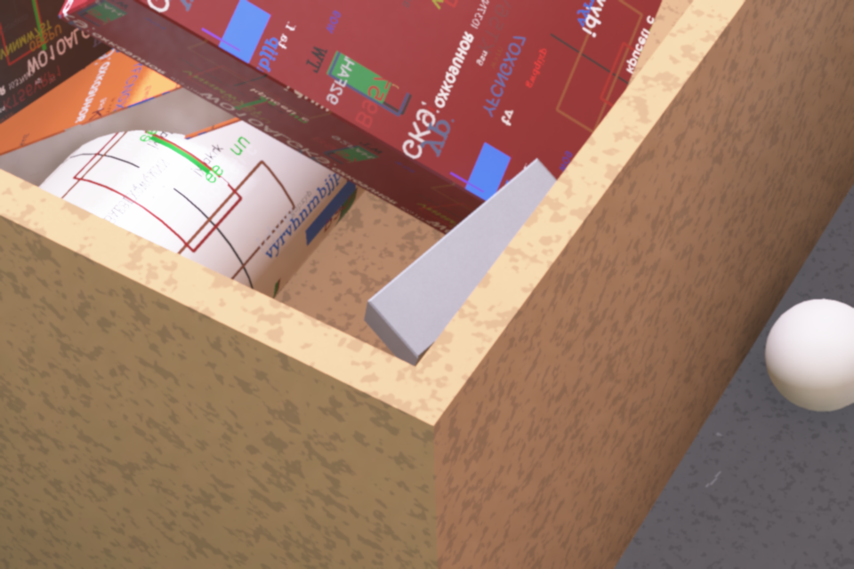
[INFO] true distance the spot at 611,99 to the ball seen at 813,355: 12 centimetres
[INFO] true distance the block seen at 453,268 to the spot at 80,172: 15 centimetres
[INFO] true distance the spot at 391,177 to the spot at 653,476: 14 centimetres
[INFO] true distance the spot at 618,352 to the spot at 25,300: 16 centimetres
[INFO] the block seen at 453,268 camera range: 55 centimetres
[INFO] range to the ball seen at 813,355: 64 centimetres
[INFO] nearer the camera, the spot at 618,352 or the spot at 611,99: the spot at 618,352
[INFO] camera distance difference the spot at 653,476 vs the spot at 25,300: 16 centimetres
